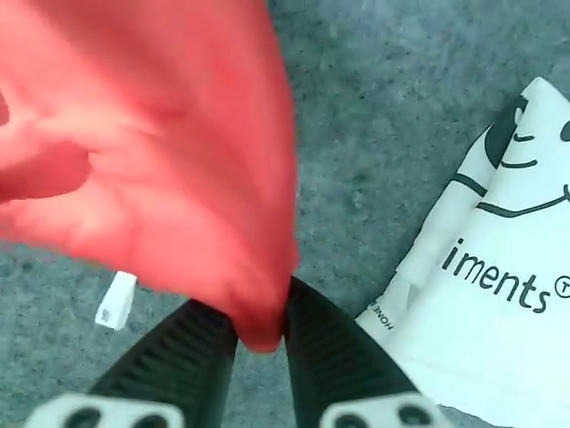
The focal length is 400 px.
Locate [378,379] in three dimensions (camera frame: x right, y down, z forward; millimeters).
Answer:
(18, 35, 87)

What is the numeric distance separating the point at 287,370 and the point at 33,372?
0.457ft

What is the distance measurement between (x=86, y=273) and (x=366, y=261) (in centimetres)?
14.7

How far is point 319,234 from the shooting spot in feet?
0.705

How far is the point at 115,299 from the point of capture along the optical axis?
0.212 metres

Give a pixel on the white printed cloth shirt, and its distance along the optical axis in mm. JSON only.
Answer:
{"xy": [499, 295], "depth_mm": 209}

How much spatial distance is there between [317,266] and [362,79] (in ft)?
0.324

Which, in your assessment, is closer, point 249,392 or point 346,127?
point 346,127

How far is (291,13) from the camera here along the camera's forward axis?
185 millimetres

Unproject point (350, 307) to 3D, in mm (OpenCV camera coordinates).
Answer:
(32, 53, 229)

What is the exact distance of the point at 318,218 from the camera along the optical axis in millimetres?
212

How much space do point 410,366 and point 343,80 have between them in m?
0.149

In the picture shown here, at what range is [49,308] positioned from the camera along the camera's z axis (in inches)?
8.26

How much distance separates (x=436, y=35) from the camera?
0.636ft

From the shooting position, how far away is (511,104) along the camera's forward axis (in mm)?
206

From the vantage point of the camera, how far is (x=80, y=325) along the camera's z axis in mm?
214

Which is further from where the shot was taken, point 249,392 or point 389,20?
point 249,392
